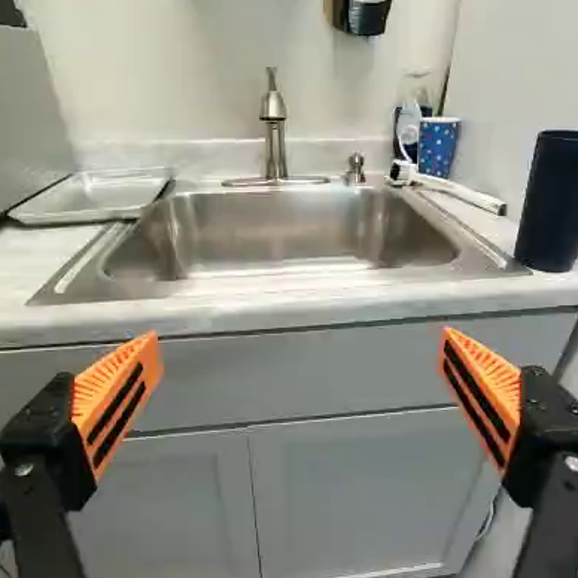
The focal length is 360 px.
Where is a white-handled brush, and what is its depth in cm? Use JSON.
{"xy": [404, 173], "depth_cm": 80.6}
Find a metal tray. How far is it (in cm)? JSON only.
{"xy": [99, 195], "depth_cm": 77.9}
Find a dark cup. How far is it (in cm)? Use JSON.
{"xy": [575, 161], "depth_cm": 39.6}
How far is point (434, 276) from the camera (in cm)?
46.3
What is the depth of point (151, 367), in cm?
17.5
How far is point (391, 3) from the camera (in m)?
0.747
